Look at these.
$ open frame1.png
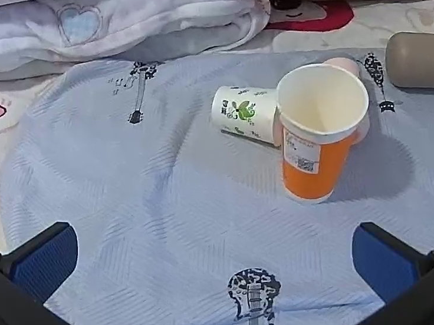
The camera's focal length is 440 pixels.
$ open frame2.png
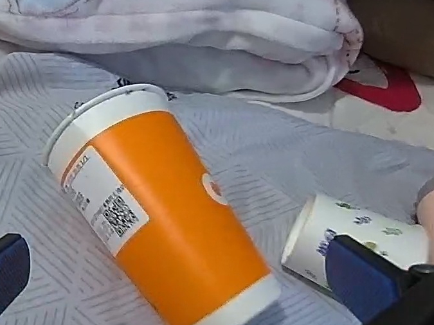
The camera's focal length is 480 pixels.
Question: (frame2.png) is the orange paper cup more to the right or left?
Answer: Left.

